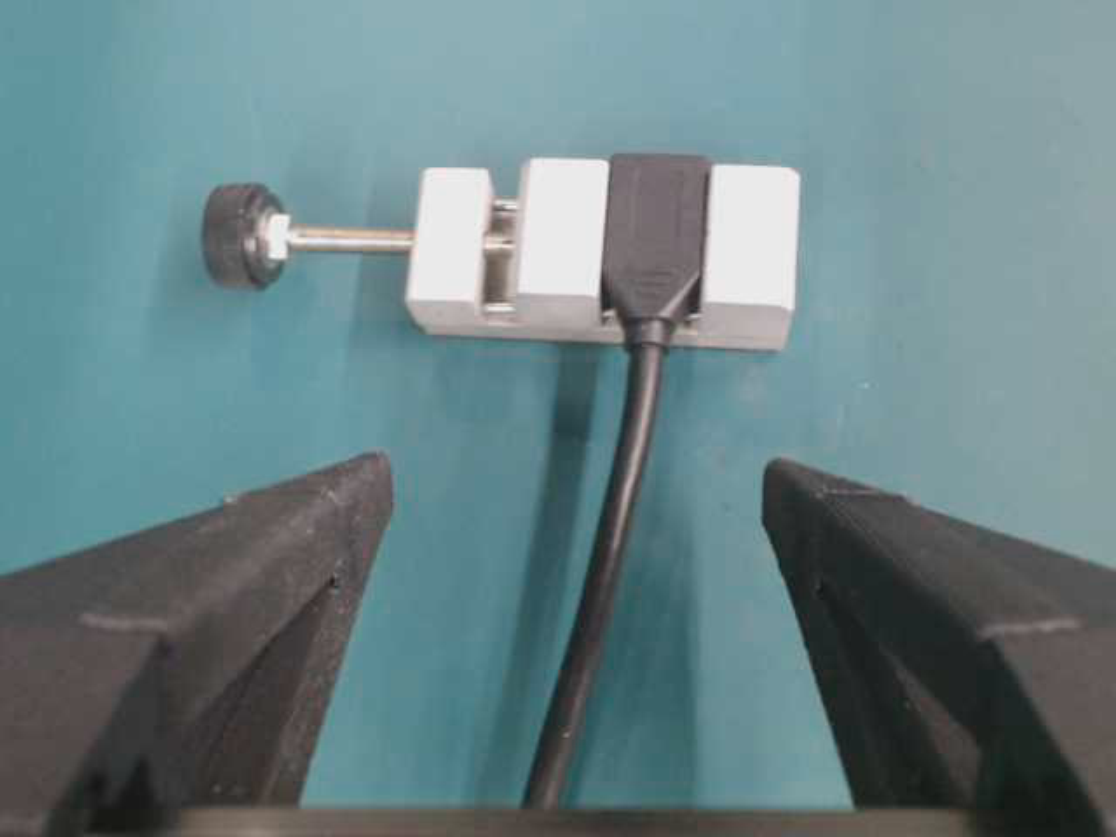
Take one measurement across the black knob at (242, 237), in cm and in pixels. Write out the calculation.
Physical size ≈ 1.8 cm
Edge pixels: (242, 183), (242, 288)
Size in the image = 288 − 183 = 105 px
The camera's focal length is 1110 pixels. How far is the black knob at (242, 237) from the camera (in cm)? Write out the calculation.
Distance from the camera = focal length × physical size ÷ size in the image = 1110 × 1.8 ÷ 105 = 19.0 cm
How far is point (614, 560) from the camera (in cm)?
17.0
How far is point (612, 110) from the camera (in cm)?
21.4
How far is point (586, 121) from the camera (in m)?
0.214
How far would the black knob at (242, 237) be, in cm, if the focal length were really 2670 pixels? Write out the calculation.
Distance from the camera = focal length × physical size ÷ size in the image = 2670 × 1.8 ÷ 105 = 45.8 cm
